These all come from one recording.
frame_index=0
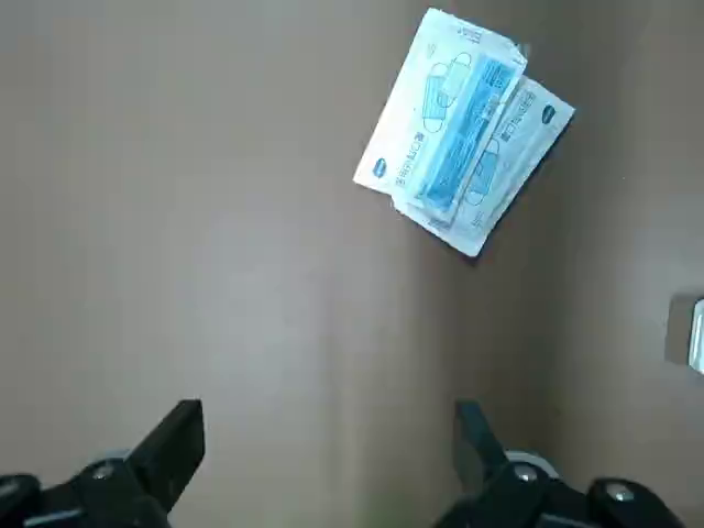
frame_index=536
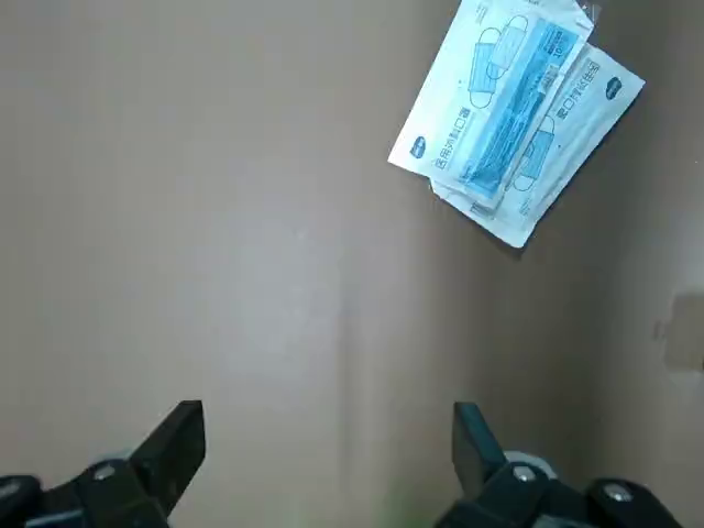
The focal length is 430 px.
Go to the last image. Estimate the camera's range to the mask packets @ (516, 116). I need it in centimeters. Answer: 50.0 centimetres from the camera.
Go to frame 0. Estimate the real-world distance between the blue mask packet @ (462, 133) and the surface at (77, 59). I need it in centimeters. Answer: Estimated: 52.2 centimetres.
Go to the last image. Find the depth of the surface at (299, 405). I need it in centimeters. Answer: 61.8 centimetres, roughly.
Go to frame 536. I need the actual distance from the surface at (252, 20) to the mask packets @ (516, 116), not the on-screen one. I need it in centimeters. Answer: About 33.5 centimetres apart.
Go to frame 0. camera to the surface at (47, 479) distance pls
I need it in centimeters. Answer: Looks like 66.7 centimetres.
